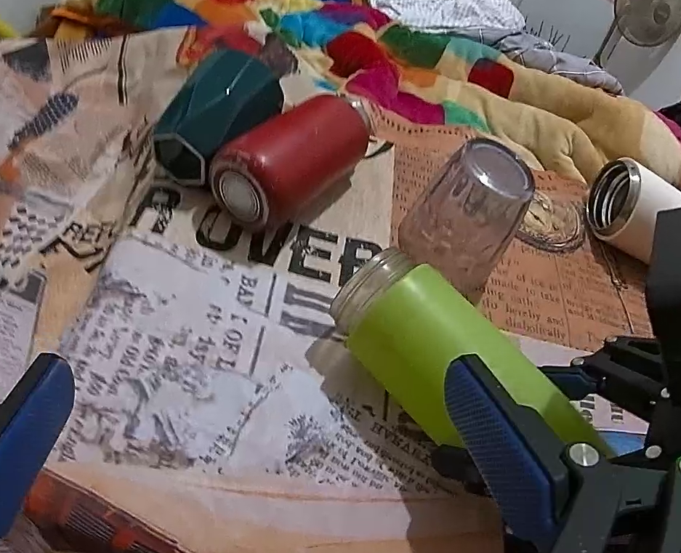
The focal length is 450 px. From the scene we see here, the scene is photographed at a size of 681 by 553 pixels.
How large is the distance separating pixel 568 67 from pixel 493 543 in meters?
0.848

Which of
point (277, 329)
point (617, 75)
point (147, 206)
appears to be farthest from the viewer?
point (617, 75)

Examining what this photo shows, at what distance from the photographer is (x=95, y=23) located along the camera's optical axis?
56.3cm

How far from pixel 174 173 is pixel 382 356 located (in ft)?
0.592

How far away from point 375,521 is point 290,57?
1.576 ft

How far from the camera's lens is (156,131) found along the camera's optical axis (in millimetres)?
252

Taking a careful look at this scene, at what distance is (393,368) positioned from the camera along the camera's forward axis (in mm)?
207

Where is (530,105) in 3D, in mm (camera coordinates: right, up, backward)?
(355, 291, -712)

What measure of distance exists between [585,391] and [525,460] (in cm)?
15.4

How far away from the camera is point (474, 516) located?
0.685 ft

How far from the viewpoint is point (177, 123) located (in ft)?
0.813

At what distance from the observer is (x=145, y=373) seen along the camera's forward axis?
8.09 inches

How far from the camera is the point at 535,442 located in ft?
0.265

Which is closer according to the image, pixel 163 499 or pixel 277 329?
pixel 163 499

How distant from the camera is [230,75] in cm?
26.6

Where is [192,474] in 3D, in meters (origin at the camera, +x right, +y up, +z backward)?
(-0.064, -0.094, -0.185)

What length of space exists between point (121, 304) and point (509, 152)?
25.3 centimetres

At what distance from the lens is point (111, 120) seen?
472 mm

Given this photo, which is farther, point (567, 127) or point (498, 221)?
point (567, 127)

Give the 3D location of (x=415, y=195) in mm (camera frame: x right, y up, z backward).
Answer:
(59, 61, -342)

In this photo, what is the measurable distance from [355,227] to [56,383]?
23.6 cm

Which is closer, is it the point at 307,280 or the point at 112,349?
the point at 112,349

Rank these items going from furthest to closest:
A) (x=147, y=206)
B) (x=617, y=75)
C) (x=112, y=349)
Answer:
(x=617, y=75)
(x=147, y=206)
(x=112, y=349)
